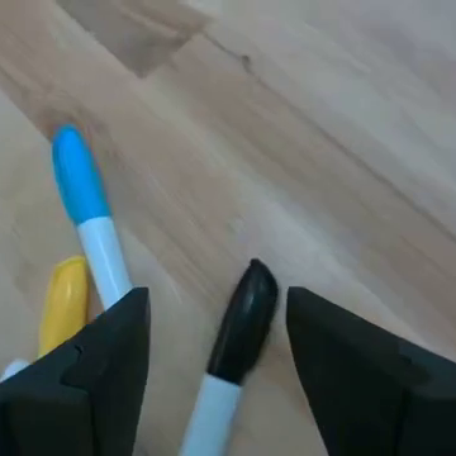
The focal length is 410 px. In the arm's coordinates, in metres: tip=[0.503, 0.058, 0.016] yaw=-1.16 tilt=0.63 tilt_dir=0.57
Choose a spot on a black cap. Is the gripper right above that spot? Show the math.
Black cap: at (251, 305)
Going straight down, the gripper lands at: (219, 308)
Error right in the image: about 0.011 m
Error up in the image: about 0.000 m
Image right, in the arm's axes = (cos(yaw), sin(yaw)) = (cos(-1.16), sin(-1.16)) = (0.399, -0.917)
Image up, in the arm's axes = (-sin(yaw), cos(yaw)) = (0.917, 0.399)
Move = error right * image right + error up * image up = 0.011 * (0.399, -0.917) + 0.000 * (0.917, 0.399) = (0.004, -0.010) m
Goal = tip + move = (0.503, 0.058) + (0.004, -0.010) = (0.507, 0.048) m
Distance to move = sqrt(0.004^2 + (-0.010)^2) = 0.011 m
Lined up (within 0.02 m)? 0.011 < 0.02, so yes
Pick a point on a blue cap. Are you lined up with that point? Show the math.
Blue cap: at (80, 185)
Going straight down, the gripper lands at: (219, 308)
Error right in the image: about -0.047 m
Error up in the image: about 0.041 m
Image right, in the arm's axes = (cos(yaw), sin(yaw)) = (cos(-1.16), sin(-1.16)) = (0.399, -0.917)
Image up, in the arm's axes = (-sin(yaw), cos(yaw)) = (0.917, 0.399)
Move = error right * image right + error up * image up = -0.047 * (0.399, -0.917) + 0.041 * (0.917, 0.399) = (0.019, 0.059) m
Goal = tip + move = (0.503, 0.058) + (0.019, 0.059) = (0.522, 0.117) m
Distance to move = sqrt(0.019^2 + 0.059^2) = 0.062 m
Lined up (within 0.02 m)? 0.062 >= 0.02, so no
